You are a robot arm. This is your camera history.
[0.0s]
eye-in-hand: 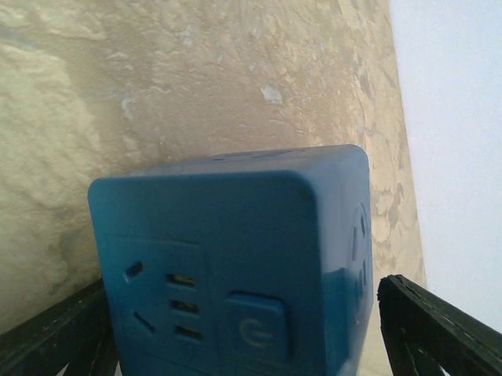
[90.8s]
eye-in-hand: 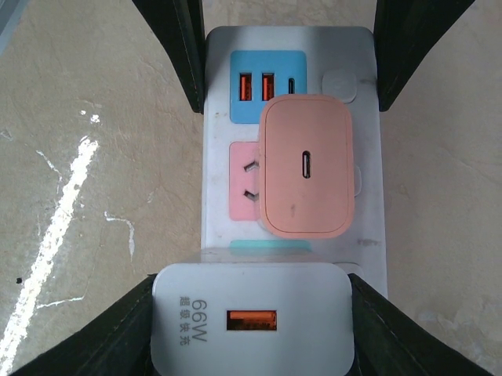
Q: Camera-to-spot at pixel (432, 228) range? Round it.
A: 21 cm
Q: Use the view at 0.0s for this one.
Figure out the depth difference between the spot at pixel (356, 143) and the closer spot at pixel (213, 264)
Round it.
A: 16 cm
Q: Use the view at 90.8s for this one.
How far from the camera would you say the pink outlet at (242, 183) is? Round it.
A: 13 cm
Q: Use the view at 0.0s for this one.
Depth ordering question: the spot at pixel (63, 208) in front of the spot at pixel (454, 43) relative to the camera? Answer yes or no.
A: Yes
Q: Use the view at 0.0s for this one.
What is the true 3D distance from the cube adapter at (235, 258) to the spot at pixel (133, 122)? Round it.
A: 6 cm
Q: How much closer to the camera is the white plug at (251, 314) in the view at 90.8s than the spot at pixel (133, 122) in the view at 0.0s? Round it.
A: 2 cm
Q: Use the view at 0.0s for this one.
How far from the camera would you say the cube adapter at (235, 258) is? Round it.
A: 6 cm
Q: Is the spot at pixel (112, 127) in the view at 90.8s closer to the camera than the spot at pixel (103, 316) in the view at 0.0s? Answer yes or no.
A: No
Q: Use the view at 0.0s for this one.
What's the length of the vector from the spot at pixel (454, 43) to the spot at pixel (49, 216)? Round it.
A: 31 cm
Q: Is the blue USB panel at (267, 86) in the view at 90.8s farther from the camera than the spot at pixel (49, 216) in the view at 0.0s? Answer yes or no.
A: Yes
